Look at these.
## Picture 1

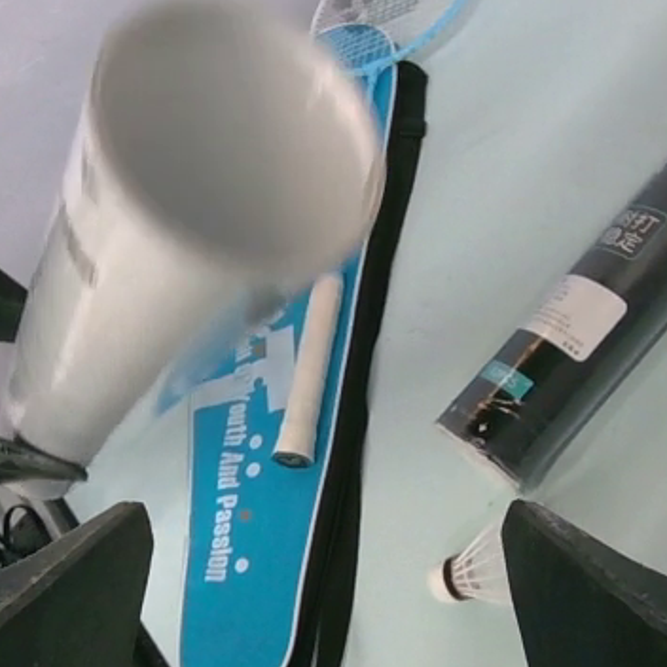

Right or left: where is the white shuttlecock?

Right

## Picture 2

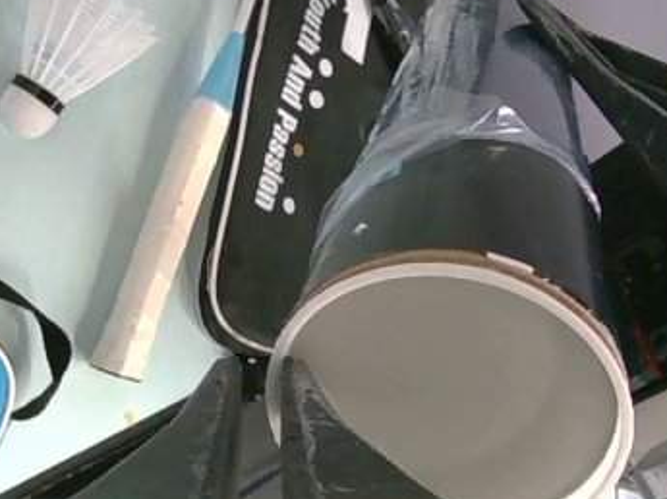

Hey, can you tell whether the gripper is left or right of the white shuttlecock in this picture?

Right

